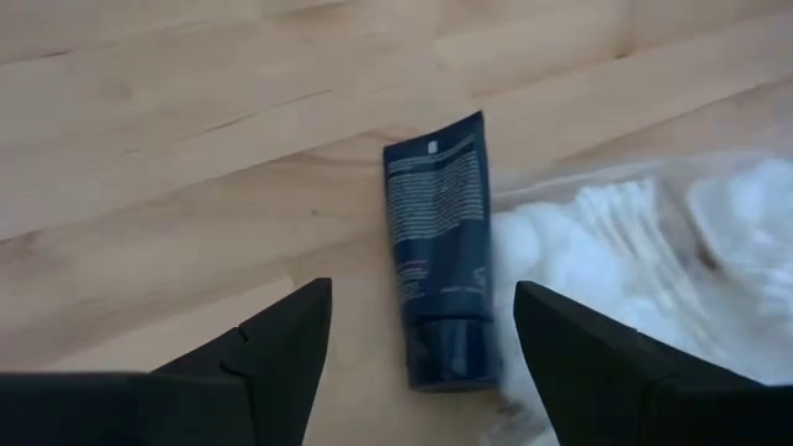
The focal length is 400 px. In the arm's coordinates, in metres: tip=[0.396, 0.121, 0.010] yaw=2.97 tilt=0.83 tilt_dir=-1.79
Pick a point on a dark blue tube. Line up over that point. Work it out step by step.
Dark blue tube: pixel (436, 253)
Going straight down, the gripper lands at: (426, 299)
Error right in the image: about 0.003 m
Error up in the image: about 0.016 m
Image right, in the arm's axes = (cos(yaw), sin(yaw)) = (cos(2.97), sin(2.97)) = (-0.985, 0.171)
Image up, in the arm's axes = (-sin(yaw), cos(yaw)) = (-0.171, -0.985)
Move = error right * image right + error up * image up = 0.003 * (-0.985, 0.171) + 0.016 * (-0.171, -0.985) = (-0.006, -0.015) m
New position = tip + move = (0.396, 0.121) + (-0.006, -0.015) = (0.390, 0.106) m
Distance to move = sqrt((-0.006)^2 + (-0.015)^2) = 0.016 m
Lined up to begin with (within 0.02 m)? 0.016 < 0.02, so yes
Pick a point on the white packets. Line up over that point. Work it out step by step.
White packets: pixel (620, 259)
Going straight down, the gripper lands at: (426, 299)
Error right in the image: about 0.063 m
Error up in the image: about 0.015 m
Image right, in the arm's axes = (cos(yaw), sin(yaw)) = (cos(2.97), sin(2.97)) = (-0.985, 0.171)
Image up, in the arm's axes = (-sin(yaw), cos(yaw)) = (-0.171, -0.985)
Move = error right * image right + error up * image up = 0.063 * (-0.985, 0.171) + 0.015 * (-0.171, -0.985) = (-0.065, -0.004) m
New position = tip + move = (0.396, 0.121) + (-0.065, -0.004) = (0.331, 0.117) m
Distance to move = sqrt((-0.065)^2 + (-0.004)^2) = 0.065 m
Lined up to begin with (within 0.02 m)? 0.065 >= 0.02, so no
